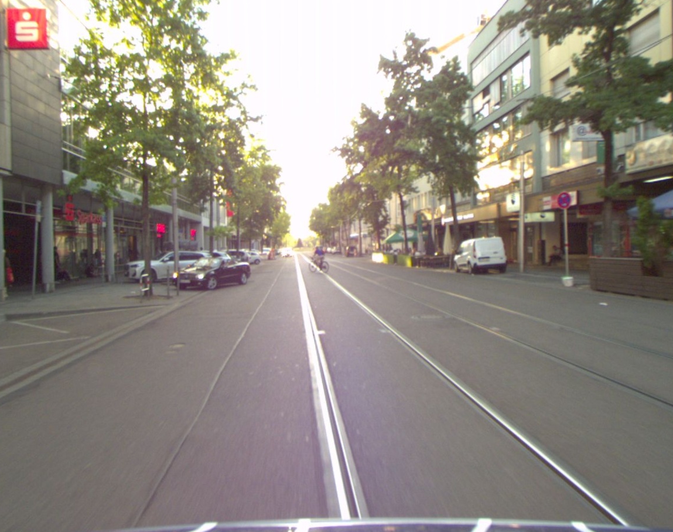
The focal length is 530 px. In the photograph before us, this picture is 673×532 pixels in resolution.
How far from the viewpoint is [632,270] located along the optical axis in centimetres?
1468

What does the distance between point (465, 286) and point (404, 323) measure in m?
9.57

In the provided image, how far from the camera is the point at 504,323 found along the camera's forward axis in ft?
37.7

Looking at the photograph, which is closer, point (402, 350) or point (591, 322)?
point (402, 350)

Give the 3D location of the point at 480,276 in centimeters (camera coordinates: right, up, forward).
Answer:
(695, -48, 2666)

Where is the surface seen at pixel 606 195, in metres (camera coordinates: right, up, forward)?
(8.34, 2.22, 17.09)

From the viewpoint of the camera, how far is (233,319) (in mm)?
13005

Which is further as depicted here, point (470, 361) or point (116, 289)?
point (116, 289)

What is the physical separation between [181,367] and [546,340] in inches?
240

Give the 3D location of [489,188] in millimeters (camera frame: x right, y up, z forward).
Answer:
(10881, 5611, 38955)

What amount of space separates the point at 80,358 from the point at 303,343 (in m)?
3.77

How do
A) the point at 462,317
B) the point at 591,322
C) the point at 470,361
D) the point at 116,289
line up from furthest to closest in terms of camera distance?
the point at 116,289, the point at 462,317, the point at 591,322, the point at 470,361

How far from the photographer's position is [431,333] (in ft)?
33.0

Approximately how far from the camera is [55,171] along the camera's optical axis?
18.6 m

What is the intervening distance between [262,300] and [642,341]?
1070cm

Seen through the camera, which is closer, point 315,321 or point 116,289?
point 315,321

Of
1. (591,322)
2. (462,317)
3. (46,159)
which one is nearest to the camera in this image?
(591,322)

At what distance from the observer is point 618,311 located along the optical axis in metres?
12.7

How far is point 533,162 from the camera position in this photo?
3155 cm

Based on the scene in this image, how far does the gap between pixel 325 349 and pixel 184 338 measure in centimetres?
324

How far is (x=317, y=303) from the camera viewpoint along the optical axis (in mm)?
15384

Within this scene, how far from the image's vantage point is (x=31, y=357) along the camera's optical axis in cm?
869

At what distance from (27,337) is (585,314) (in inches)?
468
